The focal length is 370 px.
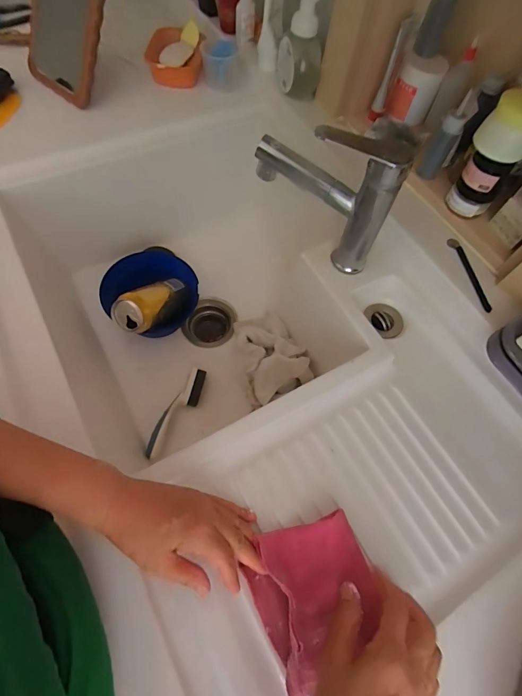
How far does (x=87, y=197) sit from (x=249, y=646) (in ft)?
2.337

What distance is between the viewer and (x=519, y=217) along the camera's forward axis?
1.564ft

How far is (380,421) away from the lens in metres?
0.470

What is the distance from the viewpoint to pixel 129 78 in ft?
2.357

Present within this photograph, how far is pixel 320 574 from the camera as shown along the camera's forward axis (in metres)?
0.360

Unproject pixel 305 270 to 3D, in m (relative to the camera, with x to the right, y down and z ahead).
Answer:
(0.098, -0.172, 0.810)

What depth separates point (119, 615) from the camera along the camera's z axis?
0.341m

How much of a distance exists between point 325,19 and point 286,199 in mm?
275

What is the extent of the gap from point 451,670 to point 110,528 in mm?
376

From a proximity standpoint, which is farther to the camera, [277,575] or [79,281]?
[79,281]

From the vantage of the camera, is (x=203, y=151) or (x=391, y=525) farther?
(x=203, y=151)

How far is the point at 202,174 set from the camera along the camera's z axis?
685 millimetres

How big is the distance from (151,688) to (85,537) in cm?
14.4

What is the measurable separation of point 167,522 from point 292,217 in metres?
0.646

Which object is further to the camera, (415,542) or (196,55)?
(196,55)

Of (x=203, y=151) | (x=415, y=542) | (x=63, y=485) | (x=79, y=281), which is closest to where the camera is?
(x=63, y=485)

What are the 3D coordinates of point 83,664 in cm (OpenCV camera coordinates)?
(-13.3, 23.7, 27.4)

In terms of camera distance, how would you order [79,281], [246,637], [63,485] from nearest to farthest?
[63,485], [246,637], [79,281]

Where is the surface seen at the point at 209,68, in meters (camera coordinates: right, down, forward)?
(-0.094, -0.514, 0.675)

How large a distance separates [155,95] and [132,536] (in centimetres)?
76.3

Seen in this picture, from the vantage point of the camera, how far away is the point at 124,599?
34.4cm

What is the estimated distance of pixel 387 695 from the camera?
263 mm

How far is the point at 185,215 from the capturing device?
756mm
